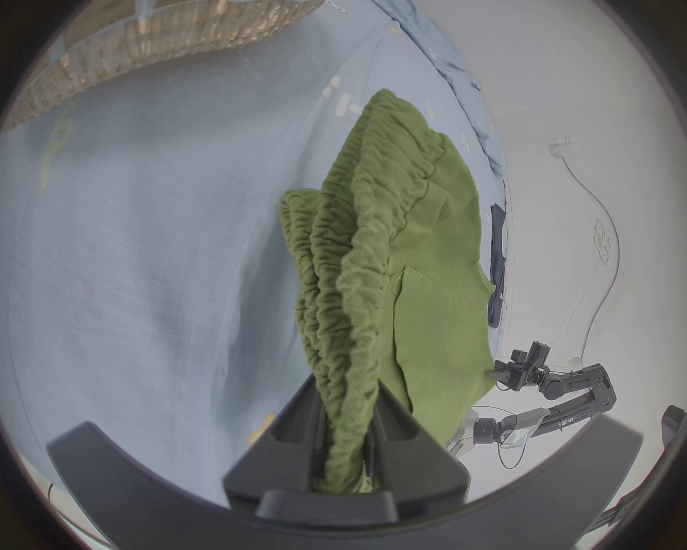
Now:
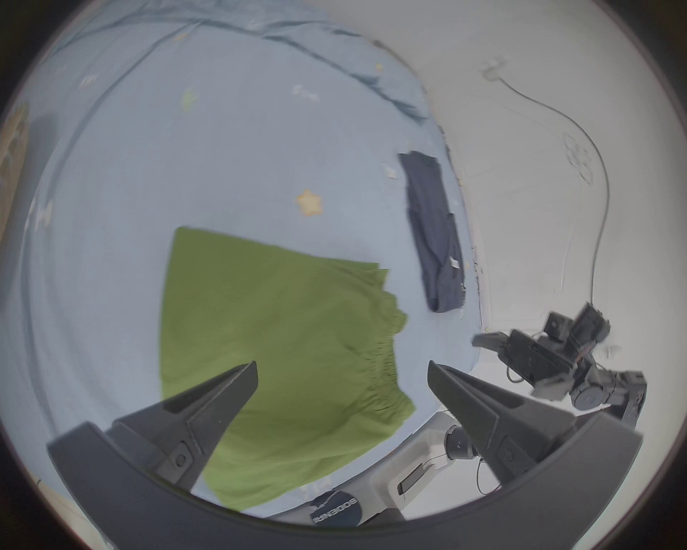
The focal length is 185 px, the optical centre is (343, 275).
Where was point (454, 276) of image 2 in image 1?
[500, 303]
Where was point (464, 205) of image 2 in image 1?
[506, 252]
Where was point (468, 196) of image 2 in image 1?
[511, 245]
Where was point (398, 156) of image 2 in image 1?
[491, 207]
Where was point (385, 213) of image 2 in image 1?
[485, 247]
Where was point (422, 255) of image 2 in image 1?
[492, 282]
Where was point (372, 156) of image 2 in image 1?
[484, 204]
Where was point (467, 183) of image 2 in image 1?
[512, 234]
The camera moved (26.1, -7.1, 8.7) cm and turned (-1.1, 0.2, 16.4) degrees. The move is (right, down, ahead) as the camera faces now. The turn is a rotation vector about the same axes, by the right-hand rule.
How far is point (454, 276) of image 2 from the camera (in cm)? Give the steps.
Same point in image 1: (500, 303)
Lens distortion: too large to triangulate
Depth by eye ≈ 44.2 cm
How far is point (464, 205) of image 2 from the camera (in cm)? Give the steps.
Same point in image 1: (506, 252)
Lens distortion: too large to triangulate
Depth by eye ≈ 68.1 cm
